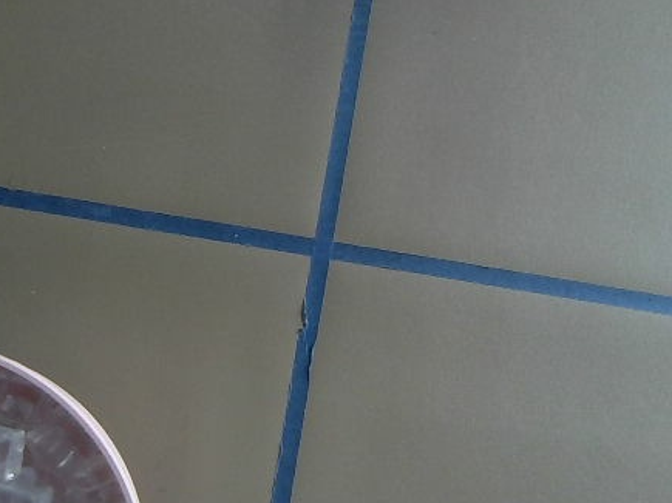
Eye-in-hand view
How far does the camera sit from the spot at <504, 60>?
16.1 in
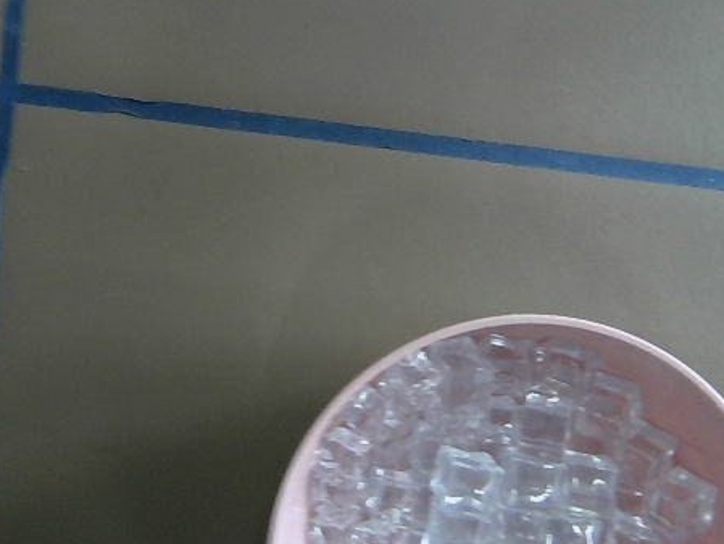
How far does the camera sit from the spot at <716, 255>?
15.4 in
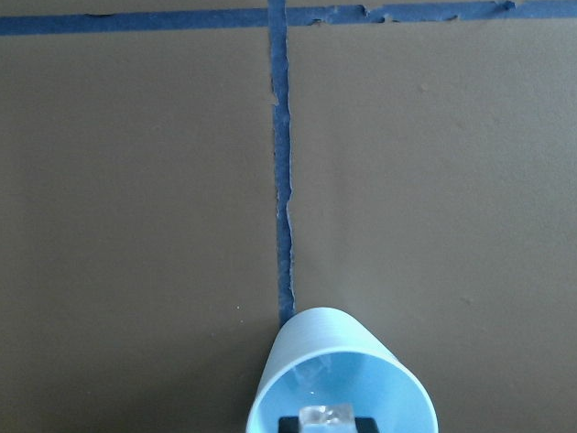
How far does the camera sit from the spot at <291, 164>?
9.4 in
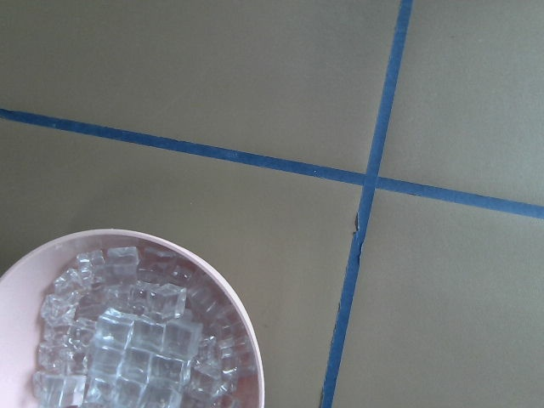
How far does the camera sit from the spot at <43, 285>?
11.7 in
